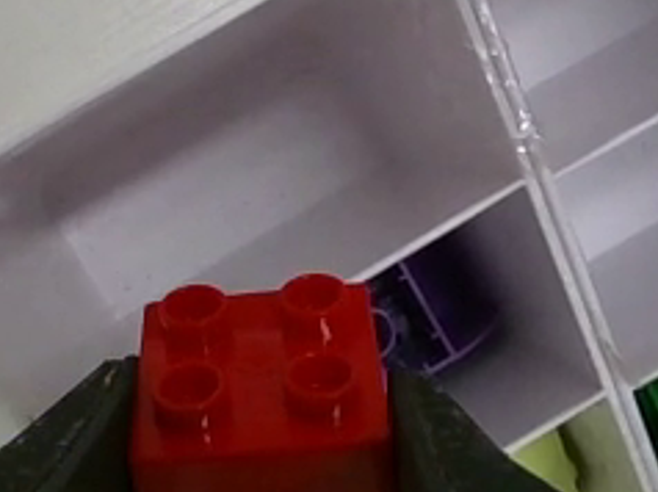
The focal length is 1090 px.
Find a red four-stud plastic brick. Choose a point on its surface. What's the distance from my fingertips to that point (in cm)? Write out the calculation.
Where the fingertips would meet: pixel (264, 390), depth ≈ 14.9 cm
Red four-stud plastic brick: pixel (264, 415), depth ≈ 13.1 cm
Ahead = object depth − fingertip depth = 13.1 − 14.9 = -1.8 cm
Right of the fingertips ≈ 0.1 cm
Down from the fingertips ≈ 0.1 cm
Distance = √(ahead² + right² + down²) = √((-1.8)² + 0.1² + 0.1²) = 1.8 cm
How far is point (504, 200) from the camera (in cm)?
20.2
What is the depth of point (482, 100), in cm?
17.8
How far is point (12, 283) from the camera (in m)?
0.21
